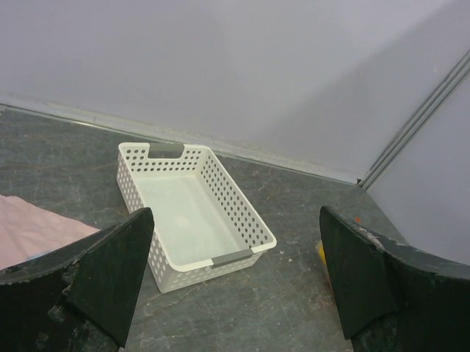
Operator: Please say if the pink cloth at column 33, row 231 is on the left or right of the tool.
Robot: To bring the tool in line with the pink cloth at column 33, row 231, nudge it left.
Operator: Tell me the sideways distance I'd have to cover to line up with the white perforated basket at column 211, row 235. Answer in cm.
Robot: The side-to-side move that centers the gripper on the white perforated basket at column 211, row 235 is 5.3 centimetres left.
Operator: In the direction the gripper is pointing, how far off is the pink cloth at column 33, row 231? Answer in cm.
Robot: The fingertips would come level with the pink cloth at column 33, row 231 after a forward move of 12.5 centimetres.
